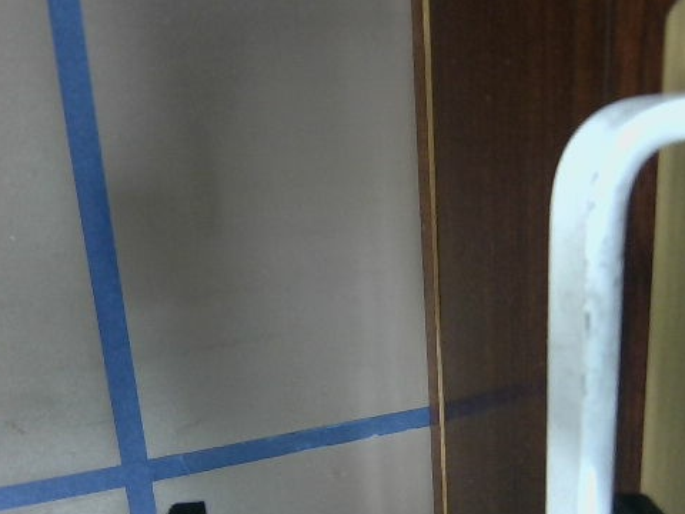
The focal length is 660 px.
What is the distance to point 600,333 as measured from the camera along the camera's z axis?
0.12 metres

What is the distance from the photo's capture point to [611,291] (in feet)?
0.38

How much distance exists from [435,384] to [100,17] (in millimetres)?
195

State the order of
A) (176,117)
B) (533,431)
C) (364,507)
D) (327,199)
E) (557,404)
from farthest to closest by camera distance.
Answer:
1. (364,507)
2. (327,199)
3. (176,117)
4. (533,431)
5. (557,404)

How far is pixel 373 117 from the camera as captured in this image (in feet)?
0.86

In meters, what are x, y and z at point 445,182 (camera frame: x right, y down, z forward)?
(0.039, -0.028, 0.251)

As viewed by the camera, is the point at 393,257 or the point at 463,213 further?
the point at 393,257

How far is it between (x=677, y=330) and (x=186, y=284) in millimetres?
175

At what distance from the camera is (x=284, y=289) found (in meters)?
0.27

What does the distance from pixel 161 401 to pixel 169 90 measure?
0.391 ft

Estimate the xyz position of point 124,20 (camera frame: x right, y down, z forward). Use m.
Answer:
(-0.074, -0.080, 0.228)

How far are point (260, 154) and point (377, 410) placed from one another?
123 mm

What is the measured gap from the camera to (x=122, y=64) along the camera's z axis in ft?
0.76

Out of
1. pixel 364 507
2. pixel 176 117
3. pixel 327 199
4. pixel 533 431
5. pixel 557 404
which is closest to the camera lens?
pixel 557 404

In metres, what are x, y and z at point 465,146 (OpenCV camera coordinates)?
(0.043, -0.038, 0.231)

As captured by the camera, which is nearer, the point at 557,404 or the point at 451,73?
the point at 557,404

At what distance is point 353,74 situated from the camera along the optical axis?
10.03 inches

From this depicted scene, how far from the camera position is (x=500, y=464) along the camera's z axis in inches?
9.59

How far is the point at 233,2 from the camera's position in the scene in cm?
23.7

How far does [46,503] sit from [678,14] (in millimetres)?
264

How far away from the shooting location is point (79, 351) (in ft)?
0.81

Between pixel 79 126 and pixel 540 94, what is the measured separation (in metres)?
0.15
